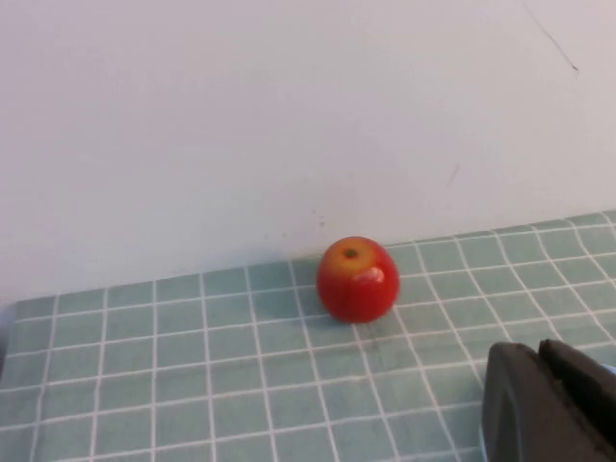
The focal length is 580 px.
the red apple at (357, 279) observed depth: 0.56 m.
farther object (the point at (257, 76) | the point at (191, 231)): The point at (191, 231).
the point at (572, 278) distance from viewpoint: 0.65 m.
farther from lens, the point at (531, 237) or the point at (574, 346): The point at (531, 237).
